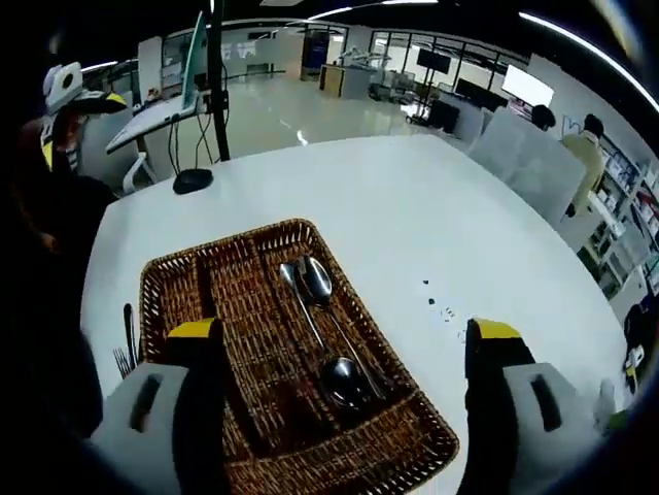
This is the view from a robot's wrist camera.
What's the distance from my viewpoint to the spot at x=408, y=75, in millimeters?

4573 mm

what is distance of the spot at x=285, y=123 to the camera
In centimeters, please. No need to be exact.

303 cm

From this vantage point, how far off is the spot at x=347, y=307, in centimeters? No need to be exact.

25 cm

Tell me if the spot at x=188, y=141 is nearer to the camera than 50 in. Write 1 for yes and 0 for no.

0

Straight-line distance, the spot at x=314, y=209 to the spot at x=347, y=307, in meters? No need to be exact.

0.20 m

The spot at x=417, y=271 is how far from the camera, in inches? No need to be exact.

12 in

